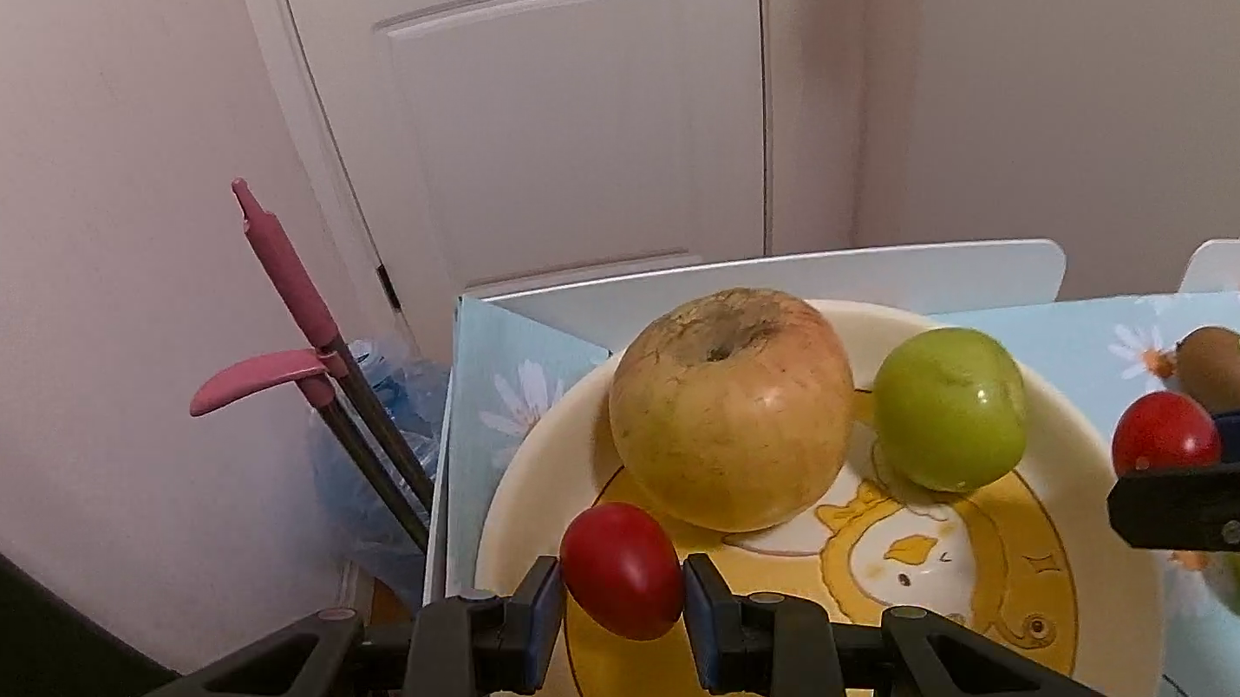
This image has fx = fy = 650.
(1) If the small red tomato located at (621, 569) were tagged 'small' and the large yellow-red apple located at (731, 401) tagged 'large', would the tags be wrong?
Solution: no
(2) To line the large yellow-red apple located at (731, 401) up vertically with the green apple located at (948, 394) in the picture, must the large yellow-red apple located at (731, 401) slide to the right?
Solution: yes
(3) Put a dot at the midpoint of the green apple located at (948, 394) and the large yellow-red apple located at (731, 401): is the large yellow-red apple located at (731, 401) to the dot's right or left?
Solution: left
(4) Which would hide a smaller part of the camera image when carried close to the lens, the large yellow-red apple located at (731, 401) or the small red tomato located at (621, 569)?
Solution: the small red tomato
